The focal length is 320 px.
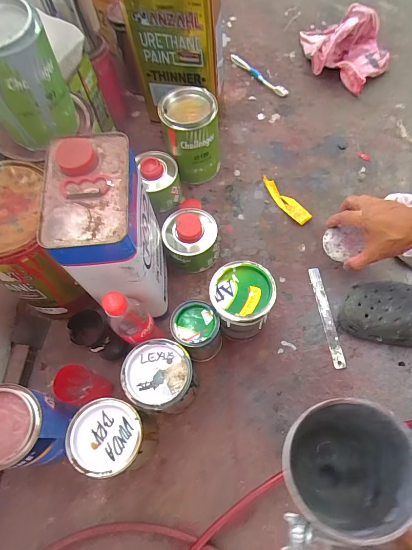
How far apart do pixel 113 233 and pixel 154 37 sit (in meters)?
0.498

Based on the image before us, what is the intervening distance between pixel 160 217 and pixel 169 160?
0.110 meters

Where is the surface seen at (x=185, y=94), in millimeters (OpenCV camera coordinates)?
(-33, -324, 691)

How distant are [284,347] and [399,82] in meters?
0.721

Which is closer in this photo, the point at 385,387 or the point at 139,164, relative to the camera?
the point at 385,387

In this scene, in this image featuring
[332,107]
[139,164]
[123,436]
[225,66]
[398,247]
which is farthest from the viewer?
[225,66]

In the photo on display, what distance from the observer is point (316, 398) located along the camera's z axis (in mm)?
499

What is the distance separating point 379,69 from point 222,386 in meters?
0.833

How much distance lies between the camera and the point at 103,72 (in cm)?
78.7

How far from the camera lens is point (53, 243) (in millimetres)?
402

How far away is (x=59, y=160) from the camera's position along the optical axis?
1.455ft

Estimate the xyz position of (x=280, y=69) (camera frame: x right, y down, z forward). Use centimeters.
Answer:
(19.5, -49.7, 91.9)

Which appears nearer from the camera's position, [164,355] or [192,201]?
[164,355]

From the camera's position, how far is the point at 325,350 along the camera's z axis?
54.7 centimetres

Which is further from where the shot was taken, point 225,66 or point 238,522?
point 225,66

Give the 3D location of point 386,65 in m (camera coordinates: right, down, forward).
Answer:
(0.437, -0.480, 0.855)

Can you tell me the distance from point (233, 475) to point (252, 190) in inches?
22.28

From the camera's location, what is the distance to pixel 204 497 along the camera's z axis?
450mm

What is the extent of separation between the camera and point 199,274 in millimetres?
639

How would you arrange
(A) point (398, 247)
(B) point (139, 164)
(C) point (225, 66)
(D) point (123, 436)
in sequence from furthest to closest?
1. (C) point (225, 66)
2. (B) point (139, 164)
3. (A) point (398, 247)
4. (D) point (123, 436)

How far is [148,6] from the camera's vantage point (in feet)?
2.212

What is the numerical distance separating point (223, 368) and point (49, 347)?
32.5 centimetres

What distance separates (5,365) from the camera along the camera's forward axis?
58.8 centimetres
